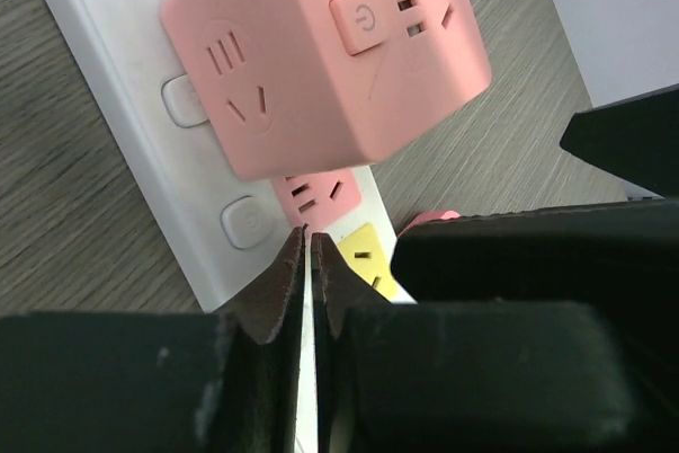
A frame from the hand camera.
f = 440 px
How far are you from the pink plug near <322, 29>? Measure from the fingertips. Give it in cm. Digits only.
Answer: 7.8
